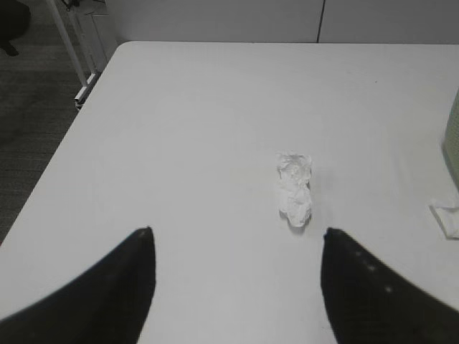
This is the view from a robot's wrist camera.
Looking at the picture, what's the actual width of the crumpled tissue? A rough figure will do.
Side to side, the width of the crumpled tissue is about 4cm.
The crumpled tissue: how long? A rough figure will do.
Measured along its longest side, the crumpled tissue is about 9cm.
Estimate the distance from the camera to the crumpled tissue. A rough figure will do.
Measured from the camera, the crumpled tissue is 41cm away.
